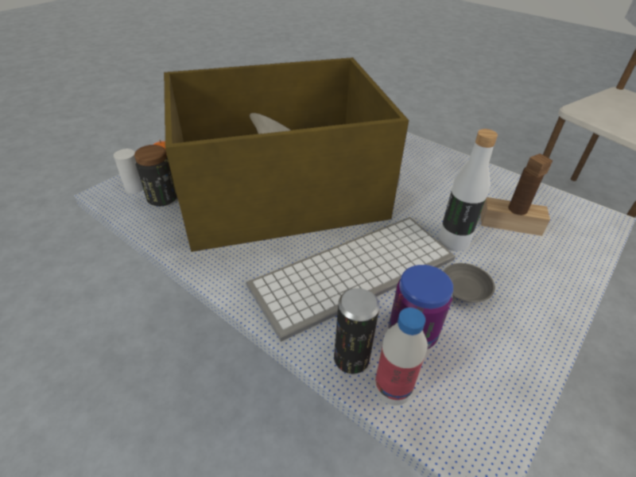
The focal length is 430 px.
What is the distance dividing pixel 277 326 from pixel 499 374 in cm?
33.5

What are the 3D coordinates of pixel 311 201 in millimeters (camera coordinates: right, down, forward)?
(-12, -68, 795)

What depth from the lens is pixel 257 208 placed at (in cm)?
77.3

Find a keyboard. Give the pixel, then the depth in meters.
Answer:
[339,270], 0.749 meters

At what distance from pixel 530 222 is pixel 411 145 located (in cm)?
37.6

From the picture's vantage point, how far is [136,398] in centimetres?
123.8

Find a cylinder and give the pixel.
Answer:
(128, 170)

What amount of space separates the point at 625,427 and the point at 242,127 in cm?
131.3

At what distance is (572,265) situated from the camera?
795 millimetres

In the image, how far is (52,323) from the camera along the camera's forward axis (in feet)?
4.67

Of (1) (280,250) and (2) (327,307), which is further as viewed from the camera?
(1) (280,250)

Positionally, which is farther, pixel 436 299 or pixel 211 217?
pixel 211 217

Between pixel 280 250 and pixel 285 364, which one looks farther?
pixel 280 250

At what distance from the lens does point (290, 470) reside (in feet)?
3.63

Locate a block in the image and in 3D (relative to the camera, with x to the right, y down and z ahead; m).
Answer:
(538, 165), at (0.390, -0.129, 0.761)

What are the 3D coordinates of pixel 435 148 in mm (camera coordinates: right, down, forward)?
(298, -229, 1095)

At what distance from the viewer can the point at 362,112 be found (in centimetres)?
91.8

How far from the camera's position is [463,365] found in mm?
636

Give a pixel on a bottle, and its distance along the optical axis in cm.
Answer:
[401,358], 51.3 cm

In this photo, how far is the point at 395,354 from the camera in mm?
516

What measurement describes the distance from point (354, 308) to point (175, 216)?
0.49 m
